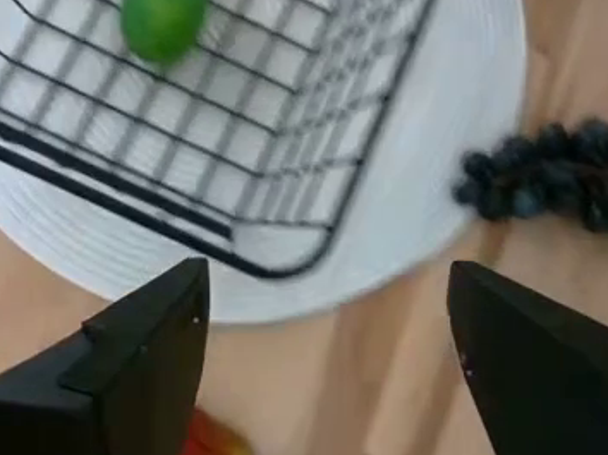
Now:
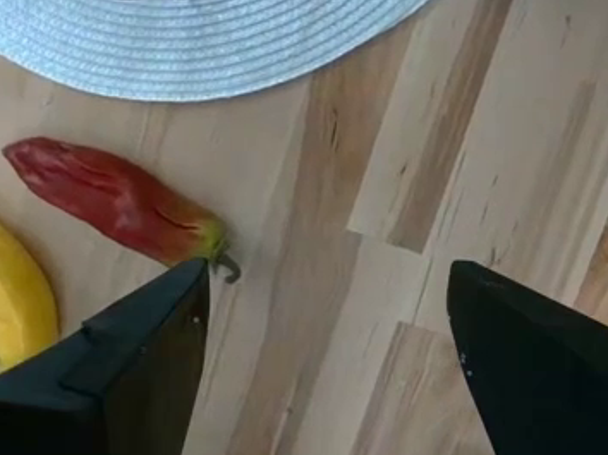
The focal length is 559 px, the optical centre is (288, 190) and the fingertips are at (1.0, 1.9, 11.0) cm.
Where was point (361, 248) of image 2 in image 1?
out of view
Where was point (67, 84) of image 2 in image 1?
[105, 297]
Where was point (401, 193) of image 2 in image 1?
[413, 418]
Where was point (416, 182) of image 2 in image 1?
[426, 410]
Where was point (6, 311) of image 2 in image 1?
out of view
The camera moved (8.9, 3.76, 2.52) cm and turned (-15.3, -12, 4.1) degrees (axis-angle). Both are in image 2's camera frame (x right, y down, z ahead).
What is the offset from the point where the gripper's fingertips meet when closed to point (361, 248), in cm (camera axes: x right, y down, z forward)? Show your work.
Same point in image 1: out of view, so can't triangulate
Estimated depth ≈ 31.1 cm
Right of the camera = (x - centre x) × depth / focal length = (361 - 288) × 31.1 / 559 = 4.1 cm
Down from the camera = (y - centre y) × depth / focal length = (248 - 190) × 31.1 / 559 = 3.2 cm
From the fingertips = (right, down, depth) - fingertips = (4.1, 3.2, 31.1) - (1.0, 1.9, 11.0) = (3.1, 1.3, 20.1) cm
If I closed now, would that point be between the fingertips? no
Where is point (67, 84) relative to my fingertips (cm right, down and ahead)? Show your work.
Same point in image 1: (105, 297)
Lens distortion: small
Corrected for the turn = (105, 297) rotated by (15.3, 12, -4.1) degrees = (233, 153)
Parallax in x = 233 - 67 = 166 px
Pixels from centre = 233 - 288 = -55 px
Depth = (focal length × move right - pixels from centre × move ahead) / parallax = (559 × 8.9 - (-55) × 2.52) / 166 = (4975.1 - (-138.6)) / 166 = 5113.7 / 166 = 30.8 cm
Right of the camera = (x - centre x) × depth / focal length = (67 - 288) × 30.8 / 559 = -12.2 cm
Down from the camera = (y - centre y) × depth / focal length = (84 - 190) × 30.8 / 559 = -5.8 cm
From the fingertips = (right, down, depth) - fingertips = (-12.2, -5.8, 30.8) - (1.0, 1.9, 11.0) = (-13.2, -7.7, 19.8) cm
If I closed now, would that point be between the fingertips? no
